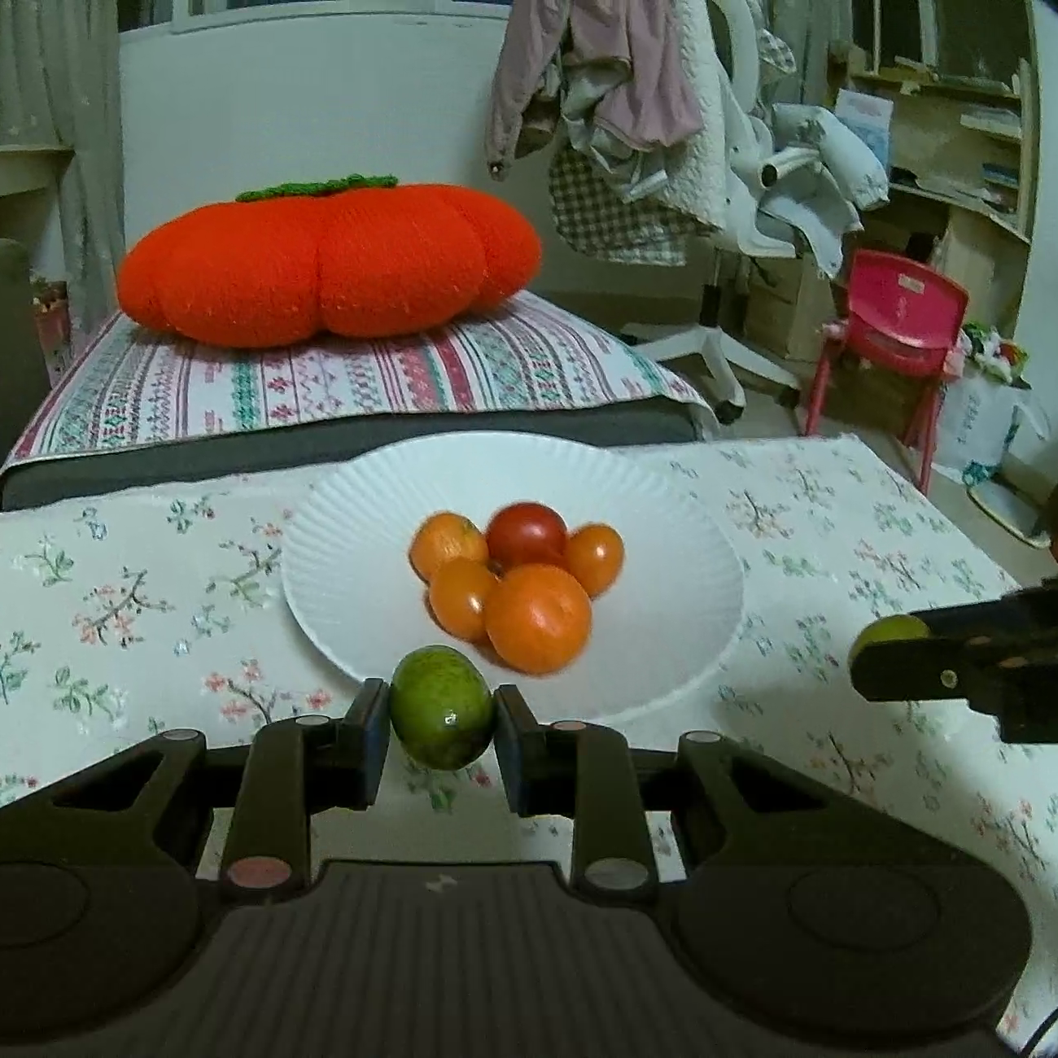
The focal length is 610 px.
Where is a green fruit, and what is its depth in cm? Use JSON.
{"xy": [442, 709], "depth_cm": 14.1}
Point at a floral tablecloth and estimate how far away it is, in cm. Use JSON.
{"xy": [51, 652], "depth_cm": 25.1}
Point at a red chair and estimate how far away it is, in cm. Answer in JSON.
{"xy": [889, 326], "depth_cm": 97.2}
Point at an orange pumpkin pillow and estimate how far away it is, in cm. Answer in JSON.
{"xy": [328, 261], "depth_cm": 36.8}
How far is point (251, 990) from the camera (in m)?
0.042
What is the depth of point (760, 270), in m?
1.159
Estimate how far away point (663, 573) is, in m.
0.285
